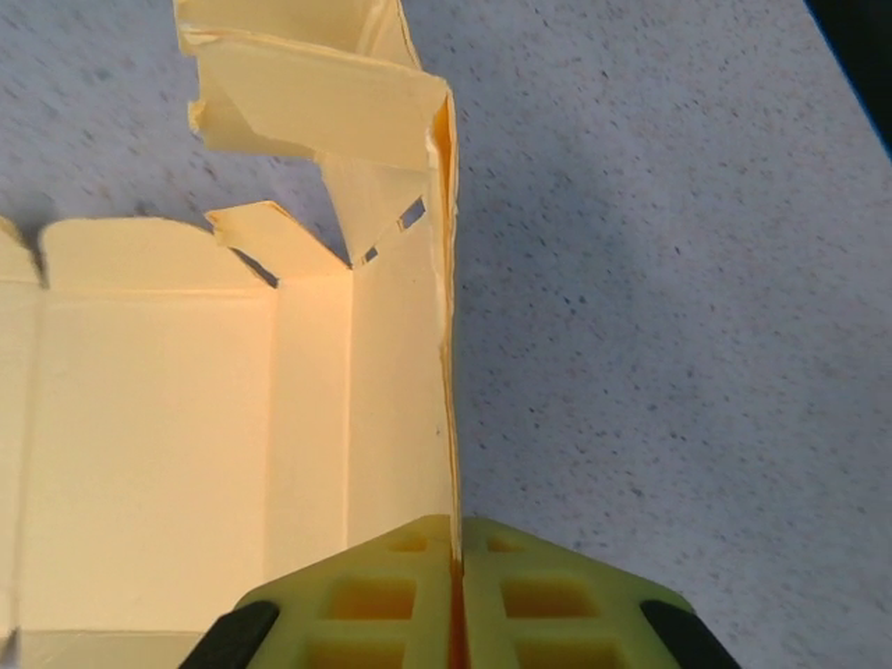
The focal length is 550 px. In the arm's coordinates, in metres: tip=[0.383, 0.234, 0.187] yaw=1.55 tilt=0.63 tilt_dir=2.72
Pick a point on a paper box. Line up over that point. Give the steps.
Paper box: pixel (225, 417)
Spot straight below the gripper: (354, 455)
Offset right in the image ≈ -0.056 m
Offset up in the image ≈ 0.019 m
Image right, in the arm's axes = (cos(yaw), sin(yaw)) = (cos(1.55), sin(1.55)) = (0.021, 1.000)
Image up, in the arm's axes = (-sin(yaw), cos(yaw)) = (-1.000, 0.021)
Move = offset right · image right + offset up · image up = -0.056 · (0.021, 1.000) + 0.019 · (-1.000, 0.021) = (-0.020, -0.056) m
New position = tip + move = (0.383, 0.234) + (-0.020, -0.056) = (0.363, 0.178) m
Distance to move = √((-0.020)² + (-0.056)²) = 0.059 m
Lined up already (within 0.02 m)? 0.059 ≥ 0.02, so no
